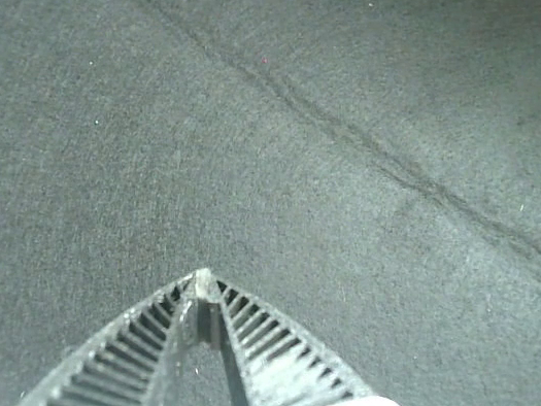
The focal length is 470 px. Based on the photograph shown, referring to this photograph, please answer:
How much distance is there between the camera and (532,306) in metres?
0.19

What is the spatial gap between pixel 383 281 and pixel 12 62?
19.5cm

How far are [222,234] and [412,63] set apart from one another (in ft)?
0.43

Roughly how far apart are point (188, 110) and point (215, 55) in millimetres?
37

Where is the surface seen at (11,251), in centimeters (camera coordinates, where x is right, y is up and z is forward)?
(-9.9, -1.9, 17.5)

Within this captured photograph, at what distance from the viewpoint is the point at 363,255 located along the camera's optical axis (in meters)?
0.19

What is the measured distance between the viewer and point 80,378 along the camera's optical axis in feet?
0.27

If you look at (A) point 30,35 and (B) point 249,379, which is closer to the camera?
(B) point 249,379

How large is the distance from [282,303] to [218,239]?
3.6 centimetres

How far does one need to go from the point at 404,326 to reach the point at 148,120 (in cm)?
13.7

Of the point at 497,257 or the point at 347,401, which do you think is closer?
the point at 347,401

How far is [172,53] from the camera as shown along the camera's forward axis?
9.01 inches

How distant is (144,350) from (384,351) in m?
0.11

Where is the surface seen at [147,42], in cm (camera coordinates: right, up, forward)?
(-6.1, 8.0, 23.0)

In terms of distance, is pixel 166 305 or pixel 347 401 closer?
pixel 347 401

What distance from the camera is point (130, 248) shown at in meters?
0.18

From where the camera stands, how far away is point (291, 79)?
22.8 centimetres

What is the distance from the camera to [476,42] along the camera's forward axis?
250 millimetres

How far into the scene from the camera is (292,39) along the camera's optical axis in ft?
0.79

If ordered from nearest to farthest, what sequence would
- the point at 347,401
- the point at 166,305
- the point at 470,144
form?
the point at 347,401 < the point at 166,305 < the point at 470,144

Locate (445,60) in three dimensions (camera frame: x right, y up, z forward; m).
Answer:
(0.088, 0.072, 0.242)

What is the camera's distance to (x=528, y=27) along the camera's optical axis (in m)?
0.26

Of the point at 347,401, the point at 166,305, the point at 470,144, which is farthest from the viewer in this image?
the point at 470,144
